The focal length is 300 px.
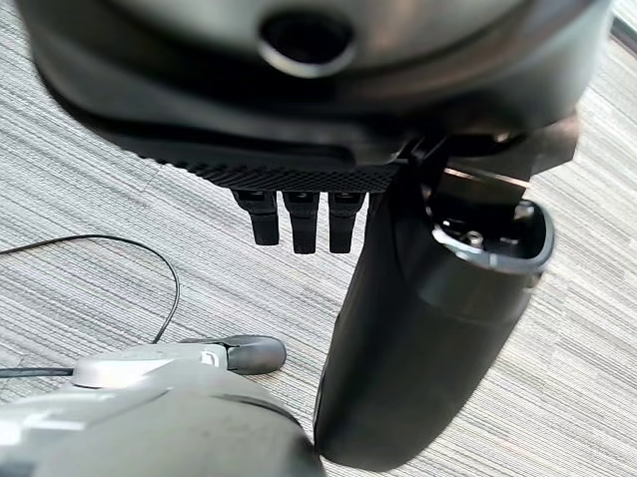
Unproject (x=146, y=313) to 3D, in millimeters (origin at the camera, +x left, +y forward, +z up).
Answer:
(305, 550, -135)

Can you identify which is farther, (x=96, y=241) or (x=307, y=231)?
(x=96, y=241)

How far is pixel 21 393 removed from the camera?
49.0cm

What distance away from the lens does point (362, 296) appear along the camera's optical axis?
7.4 cm

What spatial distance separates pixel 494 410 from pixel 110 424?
77.5 centimetres

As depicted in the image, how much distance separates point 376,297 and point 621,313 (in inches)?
41.61

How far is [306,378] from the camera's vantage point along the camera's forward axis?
58.4 cm

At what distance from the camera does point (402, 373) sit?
68mm

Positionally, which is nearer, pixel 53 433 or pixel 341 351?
pixel 341 351

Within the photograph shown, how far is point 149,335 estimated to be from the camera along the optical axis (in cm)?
54.4

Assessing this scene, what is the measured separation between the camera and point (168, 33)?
0.046 m

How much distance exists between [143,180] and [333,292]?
424 millimetres

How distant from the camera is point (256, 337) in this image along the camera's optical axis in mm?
566

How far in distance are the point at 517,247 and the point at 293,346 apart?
0.580 m

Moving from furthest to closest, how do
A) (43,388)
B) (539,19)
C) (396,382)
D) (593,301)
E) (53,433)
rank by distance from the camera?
(593,301) → (43,388) → (53,433) → (396,382) → (539,19)

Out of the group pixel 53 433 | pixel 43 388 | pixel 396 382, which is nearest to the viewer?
pixel 396 382

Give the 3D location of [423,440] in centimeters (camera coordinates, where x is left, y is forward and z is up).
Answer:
(-2.9, 8.0, -5.6)

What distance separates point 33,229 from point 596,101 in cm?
137.9

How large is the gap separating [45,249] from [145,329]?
21.7 centimetres

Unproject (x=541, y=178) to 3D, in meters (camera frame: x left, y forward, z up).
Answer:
(-0.590, 0.780, 0.159)

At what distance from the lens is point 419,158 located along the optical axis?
0.061 metres

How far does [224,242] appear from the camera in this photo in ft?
1.955

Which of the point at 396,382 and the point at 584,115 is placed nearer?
the point at 396,382
